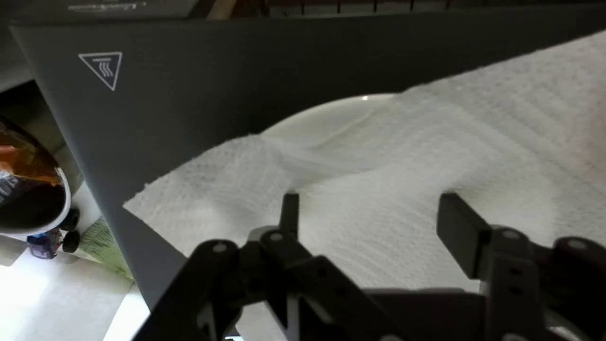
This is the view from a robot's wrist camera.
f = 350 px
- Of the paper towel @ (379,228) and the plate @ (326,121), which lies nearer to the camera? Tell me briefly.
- Pretty sure it's the plate.
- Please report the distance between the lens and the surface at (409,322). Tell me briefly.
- The surface at (409,322) sits about 8.5 centimetres away.
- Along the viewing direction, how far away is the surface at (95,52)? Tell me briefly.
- The surface at (95,52) sits about 13.0 centimetres away.
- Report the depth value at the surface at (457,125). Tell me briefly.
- 13.7 centimetres or so.
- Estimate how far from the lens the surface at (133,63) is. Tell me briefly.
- I'd say 13.3 centimetres.
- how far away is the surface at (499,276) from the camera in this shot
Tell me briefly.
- Maybe 9.3 centimetres.
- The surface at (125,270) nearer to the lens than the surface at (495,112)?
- No.
